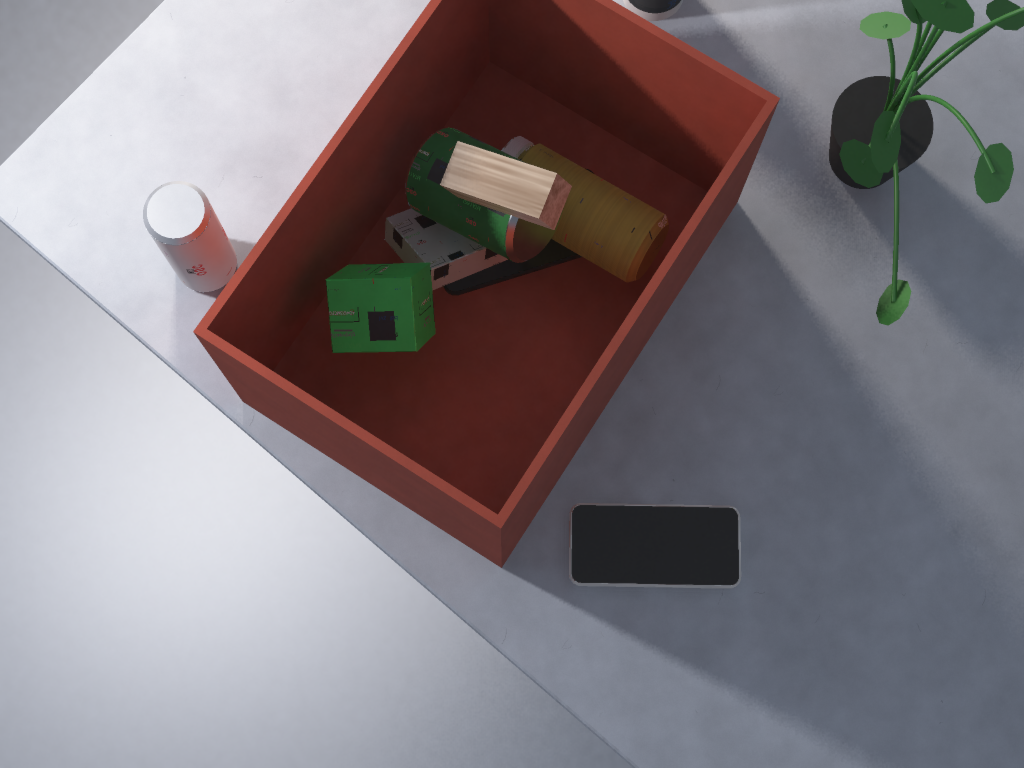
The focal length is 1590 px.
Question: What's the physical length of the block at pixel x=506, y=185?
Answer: 0.09 meters

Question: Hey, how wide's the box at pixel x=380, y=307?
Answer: 0.09 meters

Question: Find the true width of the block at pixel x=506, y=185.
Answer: 0.04 meters

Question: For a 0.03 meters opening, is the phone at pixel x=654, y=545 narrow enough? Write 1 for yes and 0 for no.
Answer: 0

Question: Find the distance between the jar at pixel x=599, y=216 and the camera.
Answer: 1.28 meters

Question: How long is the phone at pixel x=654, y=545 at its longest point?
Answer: 0.14 meters

